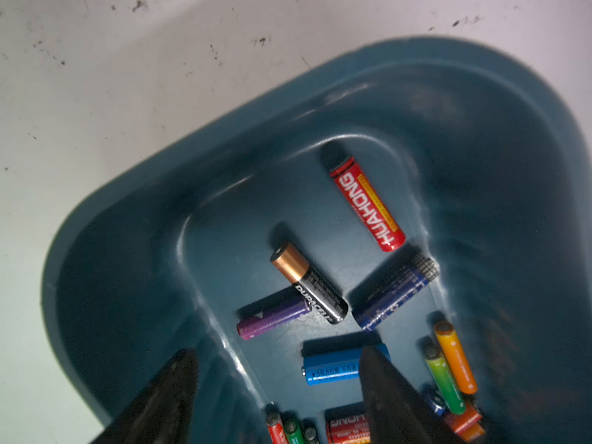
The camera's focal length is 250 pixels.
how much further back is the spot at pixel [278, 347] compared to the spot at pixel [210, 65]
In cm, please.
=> Approx. 4.0 cm.
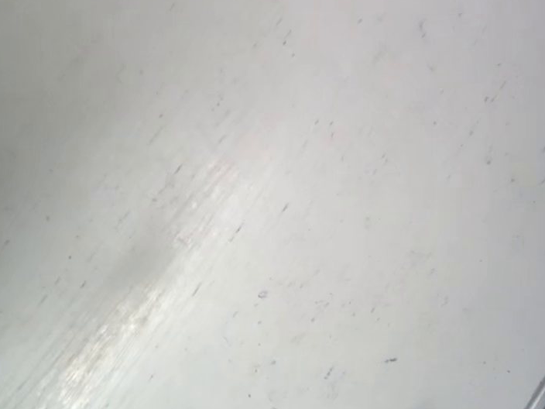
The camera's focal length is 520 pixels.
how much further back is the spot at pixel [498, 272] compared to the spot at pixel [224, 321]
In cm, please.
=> Approx. 6.3 cm.
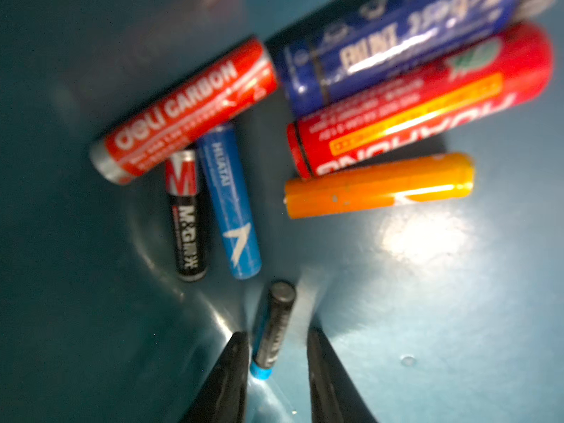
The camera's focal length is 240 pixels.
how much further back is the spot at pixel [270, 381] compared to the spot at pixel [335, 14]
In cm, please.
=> Approx. 5.9 cm.
